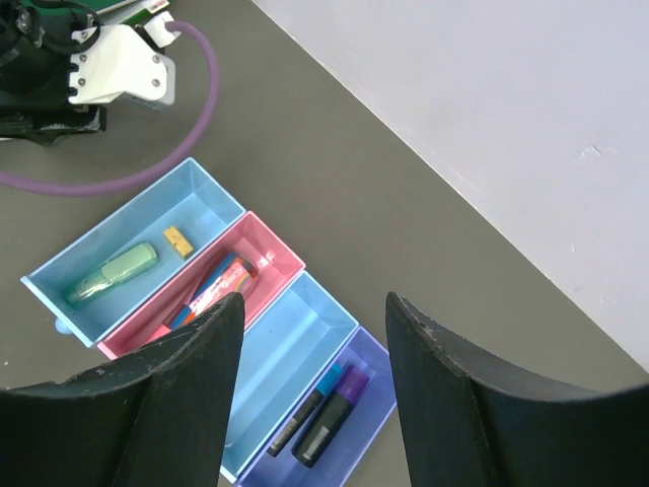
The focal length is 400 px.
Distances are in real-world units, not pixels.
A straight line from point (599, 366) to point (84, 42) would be 0.691m long.
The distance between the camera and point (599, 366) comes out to 0.541m.
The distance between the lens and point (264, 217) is 0.448m.
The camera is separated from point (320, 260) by 0.456m.
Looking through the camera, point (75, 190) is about 0.391m away.
